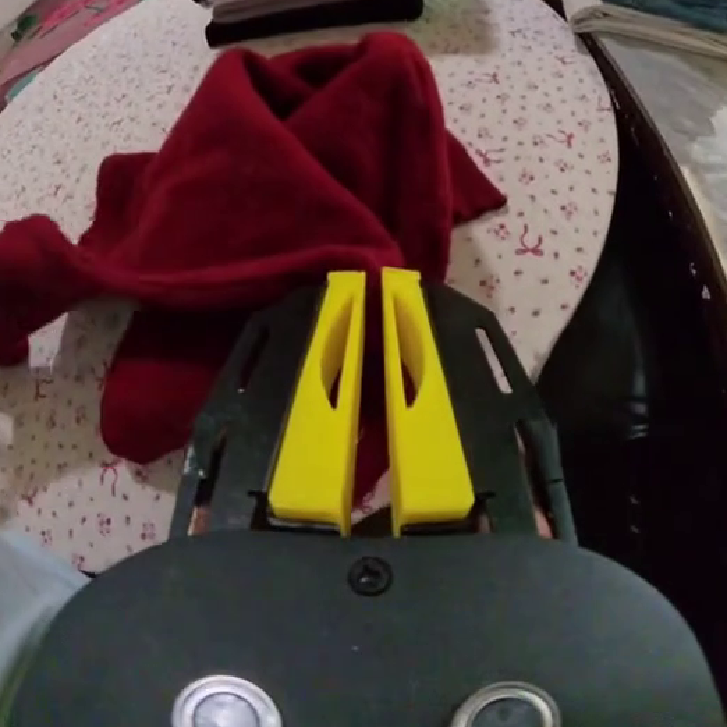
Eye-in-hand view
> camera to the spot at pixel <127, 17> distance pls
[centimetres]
Looks like 66.6 cm.
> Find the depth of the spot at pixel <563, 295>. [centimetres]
I'd say 30.0 cm.
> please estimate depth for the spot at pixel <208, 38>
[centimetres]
Looks like 47.9 cm.
